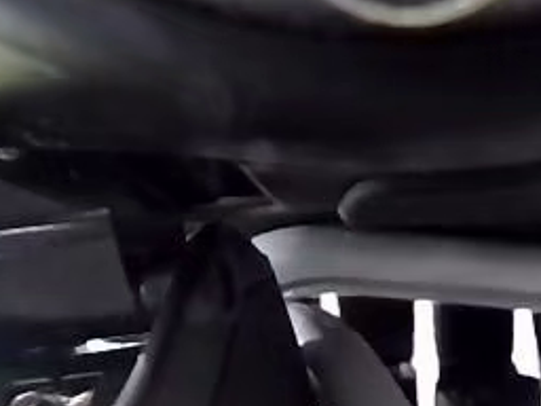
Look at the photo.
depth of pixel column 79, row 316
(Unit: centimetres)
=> 6.3 centimetres
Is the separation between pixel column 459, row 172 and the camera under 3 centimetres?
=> Nope
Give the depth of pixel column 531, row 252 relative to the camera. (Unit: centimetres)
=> 8.7 centimetres
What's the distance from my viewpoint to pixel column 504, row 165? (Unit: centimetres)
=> 6.3 centimetres
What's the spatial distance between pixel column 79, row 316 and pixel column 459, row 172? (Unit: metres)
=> 0.041 metres
